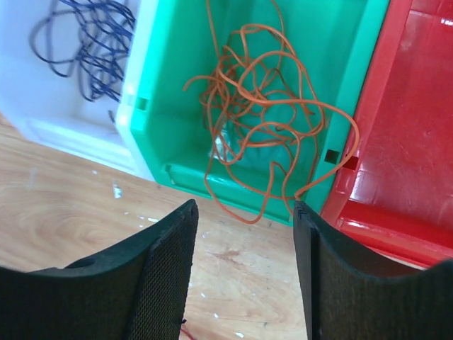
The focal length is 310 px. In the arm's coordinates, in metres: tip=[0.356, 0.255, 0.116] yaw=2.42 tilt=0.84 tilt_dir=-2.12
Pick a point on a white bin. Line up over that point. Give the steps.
White bin: at (57, 120)
Going straight down, the gripper lands at: (265, 194)
Error right in the picture ≈ -0.170 m
Error up in the picture ≈ 0.054 m
Picture right, in the arm's axes = (cos(yaw), sin(yaw)) = (cos(2.42), sin(2.42)) = (-0.751, 0.661)
Picture up, in the arm's axes = (-sin(yaw), cos(yaw)) = (-0.661, -0.751)
Move = error right × picture right + error up × picture up = -0.170 × (-0.751, 0.661) + 0.054 × (-0.661, -0.751) = (0.092, -0.153) m
Goal = tip + move = (0.356, 0.255) + (0.092, -0.153) = (0.448, 0.102) m
Distance to move = √(0.092² + (-0.153)²) = 0.179 m
Lined up to begin with (within 0.02 m)? 0.179 ≥ 0.02, so no
